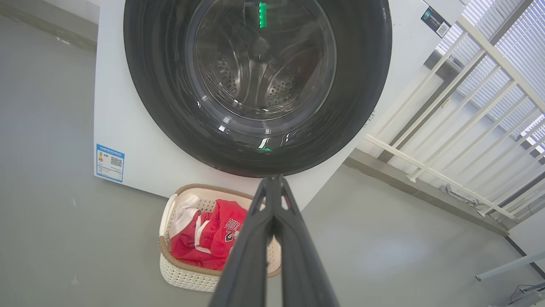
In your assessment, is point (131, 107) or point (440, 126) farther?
point (440, 126)

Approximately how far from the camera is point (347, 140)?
466 millimetres

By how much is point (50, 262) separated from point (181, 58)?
19.57 inches

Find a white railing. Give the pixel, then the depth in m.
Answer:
[459,128], 1.659 m

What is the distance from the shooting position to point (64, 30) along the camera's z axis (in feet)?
3.064

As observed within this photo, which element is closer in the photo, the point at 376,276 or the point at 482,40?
the point at 376,276

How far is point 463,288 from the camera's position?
41.59 inches

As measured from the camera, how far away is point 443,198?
1.923m

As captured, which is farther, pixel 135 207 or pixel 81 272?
pixel 135 207

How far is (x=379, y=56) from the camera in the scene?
1.219 ft

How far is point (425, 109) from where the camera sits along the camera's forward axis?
1574mm

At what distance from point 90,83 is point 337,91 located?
105.2 cm

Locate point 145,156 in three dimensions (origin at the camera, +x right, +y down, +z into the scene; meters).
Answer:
(-0.329, -0.025, 0.527)

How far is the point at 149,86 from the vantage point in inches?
15.75

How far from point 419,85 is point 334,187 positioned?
36.87 inches

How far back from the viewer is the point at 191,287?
456mm

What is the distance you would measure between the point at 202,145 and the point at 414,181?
1988 millimetres

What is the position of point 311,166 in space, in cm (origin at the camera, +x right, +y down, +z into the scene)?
(9.2, 0.2, 51.0)
